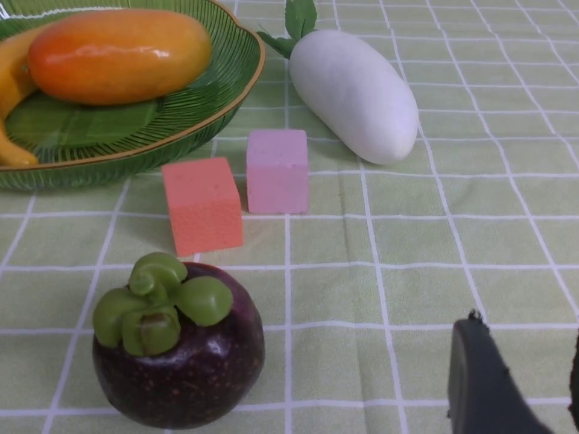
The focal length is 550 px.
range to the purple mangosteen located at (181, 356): 7.5 inches.
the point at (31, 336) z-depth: 10.0 inches.
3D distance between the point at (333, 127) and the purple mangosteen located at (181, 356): 8.1 inches.
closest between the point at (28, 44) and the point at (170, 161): The point at (170, 161).
